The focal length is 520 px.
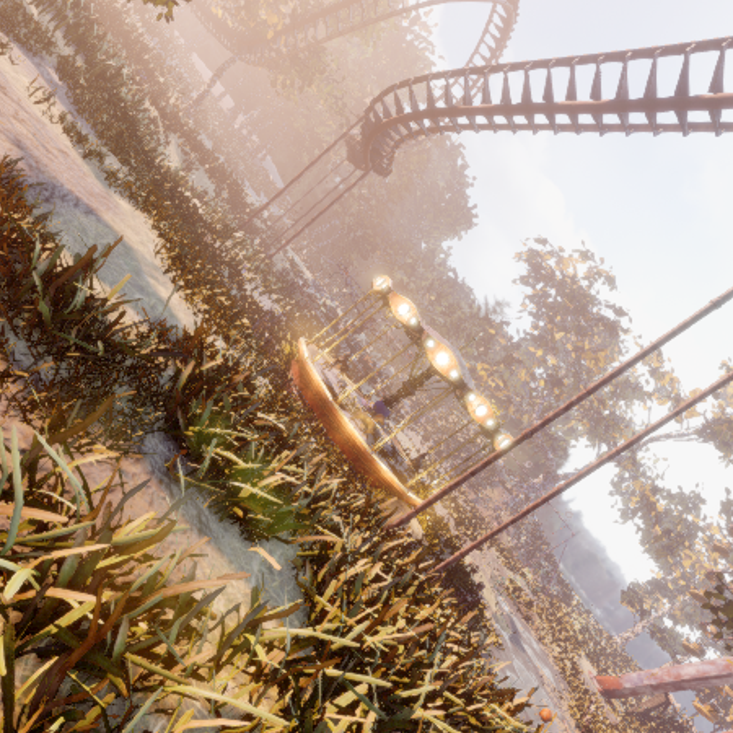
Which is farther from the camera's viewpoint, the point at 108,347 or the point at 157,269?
the point at 157,269

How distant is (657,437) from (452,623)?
6563 centimetres

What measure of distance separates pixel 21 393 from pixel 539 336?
6374 centimetres

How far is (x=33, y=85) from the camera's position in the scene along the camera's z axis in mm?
11715

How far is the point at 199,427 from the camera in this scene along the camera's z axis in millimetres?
6309

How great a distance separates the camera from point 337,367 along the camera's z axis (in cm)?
2293

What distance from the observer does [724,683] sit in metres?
35.4

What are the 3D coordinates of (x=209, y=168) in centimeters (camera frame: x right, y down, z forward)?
(-1010, -1232, 3417)

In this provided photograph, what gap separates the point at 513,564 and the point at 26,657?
4179 cm

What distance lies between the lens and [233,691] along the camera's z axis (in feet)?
13.8

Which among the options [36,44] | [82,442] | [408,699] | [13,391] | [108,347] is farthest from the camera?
[36,44]

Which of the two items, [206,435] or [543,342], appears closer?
[206,435]

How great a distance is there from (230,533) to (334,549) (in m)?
1.62

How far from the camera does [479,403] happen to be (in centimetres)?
1619

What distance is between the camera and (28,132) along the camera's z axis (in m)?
9.42

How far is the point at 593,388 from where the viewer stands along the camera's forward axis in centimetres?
1014

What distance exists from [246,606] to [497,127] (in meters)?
21.9

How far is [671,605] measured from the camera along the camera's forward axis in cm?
7184

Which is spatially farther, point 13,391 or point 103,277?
point 103,277

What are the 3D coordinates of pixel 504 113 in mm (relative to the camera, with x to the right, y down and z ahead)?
(4914, -9028, 20567)

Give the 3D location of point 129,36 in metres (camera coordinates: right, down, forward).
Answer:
(-15.60, -21.23, 35.77)

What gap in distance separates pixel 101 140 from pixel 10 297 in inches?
391

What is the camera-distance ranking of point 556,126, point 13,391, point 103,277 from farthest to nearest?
point 556,126
point 103,277
point 13,391
